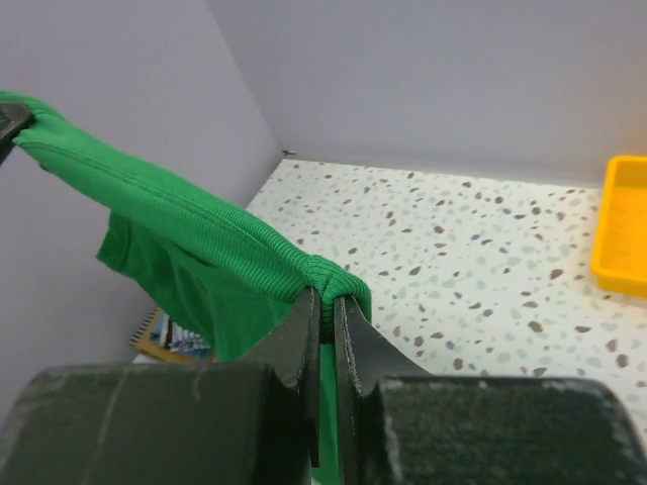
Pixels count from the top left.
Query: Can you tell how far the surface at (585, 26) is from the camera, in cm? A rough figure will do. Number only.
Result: 56
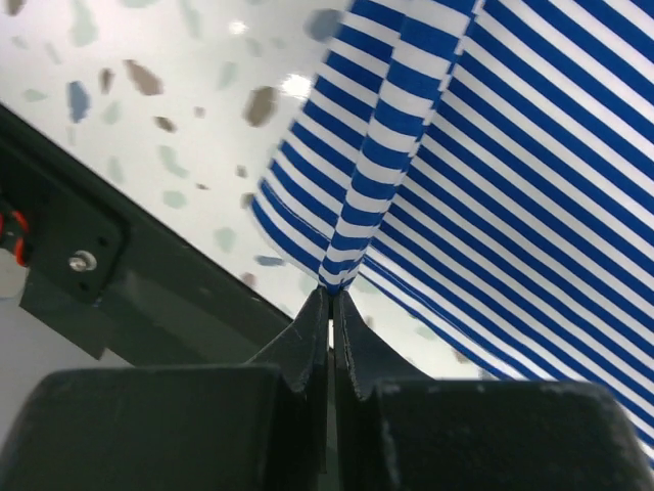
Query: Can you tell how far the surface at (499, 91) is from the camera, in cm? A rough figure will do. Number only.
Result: 16
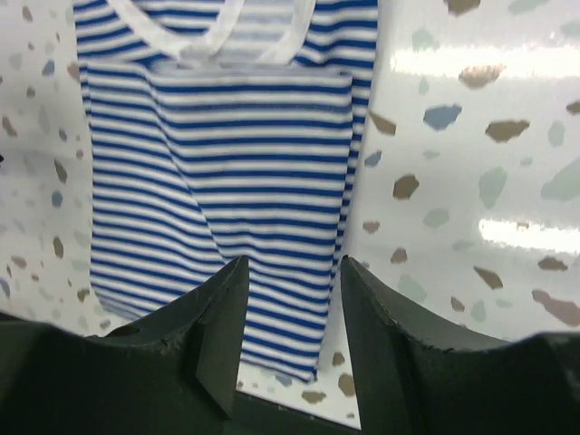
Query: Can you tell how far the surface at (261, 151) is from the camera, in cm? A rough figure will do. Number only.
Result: 21
